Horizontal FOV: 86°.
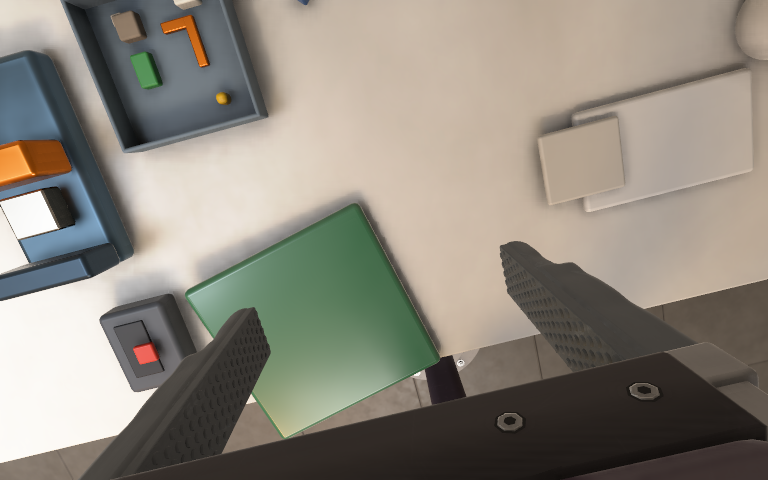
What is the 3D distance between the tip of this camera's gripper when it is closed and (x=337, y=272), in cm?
36.1

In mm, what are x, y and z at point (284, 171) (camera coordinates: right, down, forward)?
(-128, -88, 528)

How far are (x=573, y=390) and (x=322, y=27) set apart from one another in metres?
0.514

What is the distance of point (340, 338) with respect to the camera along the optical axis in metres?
0.561

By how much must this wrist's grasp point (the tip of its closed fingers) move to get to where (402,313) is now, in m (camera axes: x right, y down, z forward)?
(0.026, 0.073, 0.376)

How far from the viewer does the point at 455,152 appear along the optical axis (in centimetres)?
52.6

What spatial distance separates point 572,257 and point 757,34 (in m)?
0.322

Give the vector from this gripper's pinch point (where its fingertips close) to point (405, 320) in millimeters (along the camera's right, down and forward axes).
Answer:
(31, 84, 379)

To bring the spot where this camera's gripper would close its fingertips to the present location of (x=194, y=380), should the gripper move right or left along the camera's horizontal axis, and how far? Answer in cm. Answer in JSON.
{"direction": "left", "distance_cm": 5.9}

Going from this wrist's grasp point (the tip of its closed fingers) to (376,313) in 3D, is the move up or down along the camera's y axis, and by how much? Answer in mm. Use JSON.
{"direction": "down", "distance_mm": 73}

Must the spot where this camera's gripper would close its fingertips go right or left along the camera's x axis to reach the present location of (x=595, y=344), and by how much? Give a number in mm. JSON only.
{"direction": "right", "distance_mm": 52}

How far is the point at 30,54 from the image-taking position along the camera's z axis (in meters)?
0.458

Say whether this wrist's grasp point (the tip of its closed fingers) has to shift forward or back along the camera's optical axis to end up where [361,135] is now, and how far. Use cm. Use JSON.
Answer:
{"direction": "forward", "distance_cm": 33.5}

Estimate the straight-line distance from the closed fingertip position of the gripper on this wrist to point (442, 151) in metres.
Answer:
0.377

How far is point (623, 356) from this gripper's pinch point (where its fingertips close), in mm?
109

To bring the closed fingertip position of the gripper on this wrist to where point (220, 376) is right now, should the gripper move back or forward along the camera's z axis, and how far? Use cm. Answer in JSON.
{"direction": "back", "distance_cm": 4.6}

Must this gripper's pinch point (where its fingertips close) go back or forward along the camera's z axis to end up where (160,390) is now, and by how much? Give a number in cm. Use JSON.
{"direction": "back", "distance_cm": 5.7}

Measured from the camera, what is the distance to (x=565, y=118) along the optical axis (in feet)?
1.698

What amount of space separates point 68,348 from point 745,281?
38.04 inches

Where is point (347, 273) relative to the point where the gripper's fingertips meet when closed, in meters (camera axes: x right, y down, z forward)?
(-0.047, 0.017, 0.357)
